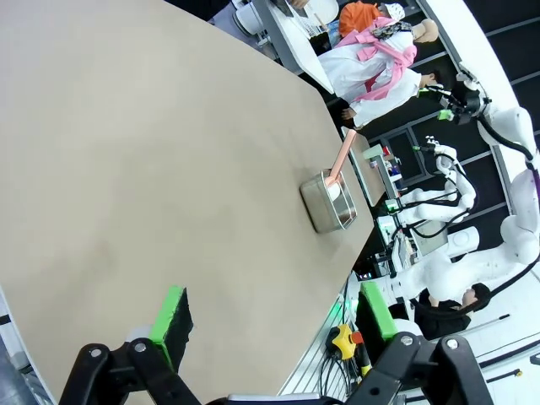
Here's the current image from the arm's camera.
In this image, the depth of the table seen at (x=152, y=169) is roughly 0.290 m.
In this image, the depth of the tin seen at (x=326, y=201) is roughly 0.566 m.
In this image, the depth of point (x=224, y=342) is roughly 0.290 m.
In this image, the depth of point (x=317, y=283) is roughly 0.527 m.
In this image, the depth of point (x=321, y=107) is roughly 1.108 m.
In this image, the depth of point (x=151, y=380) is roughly 0.079 m.
